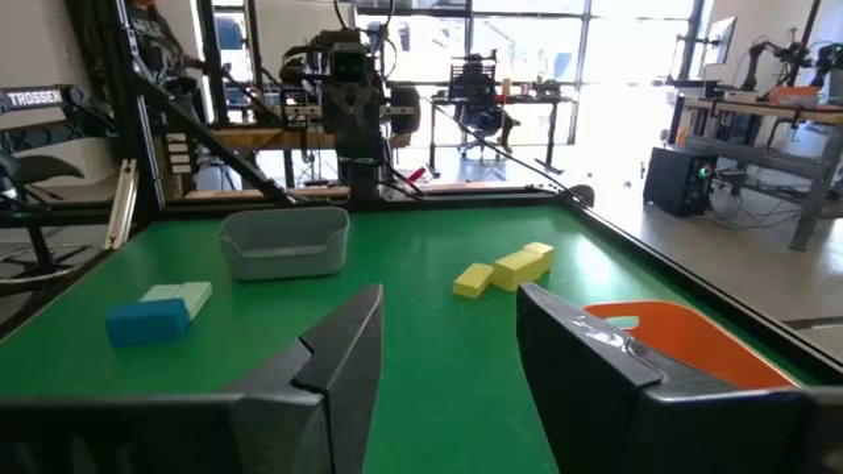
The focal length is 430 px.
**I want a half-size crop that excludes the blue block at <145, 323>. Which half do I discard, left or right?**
Left.

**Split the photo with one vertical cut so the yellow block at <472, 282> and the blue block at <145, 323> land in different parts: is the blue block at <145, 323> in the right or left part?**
Left.

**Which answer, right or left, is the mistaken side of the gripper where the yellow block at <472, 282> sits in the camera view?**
Left.

